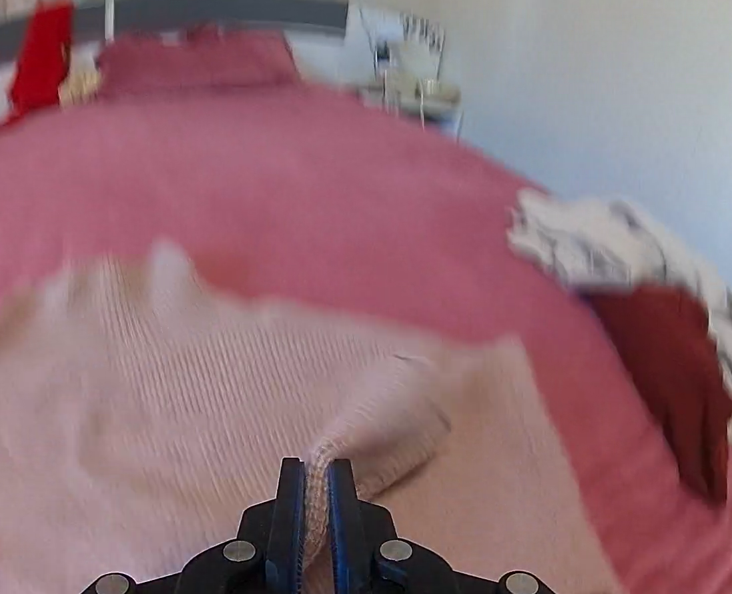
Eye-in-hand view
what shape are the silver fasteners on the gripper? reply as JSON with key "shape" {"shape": "round"}
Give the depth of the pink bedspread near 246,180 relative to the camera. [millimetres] 508mm
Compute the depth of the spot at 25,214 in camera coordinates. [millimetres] 353mm
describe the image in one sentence A black two-fingered gripper pinches a fold of a pale pink ribbed knit garment spread on a pink-covered bed, with other clothes on the right and a pillow at the far end.
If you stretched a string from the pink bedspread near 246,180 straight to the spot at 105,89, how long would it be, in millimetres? 1124mm
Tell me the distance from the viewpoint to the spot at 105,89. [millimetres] 1102mm
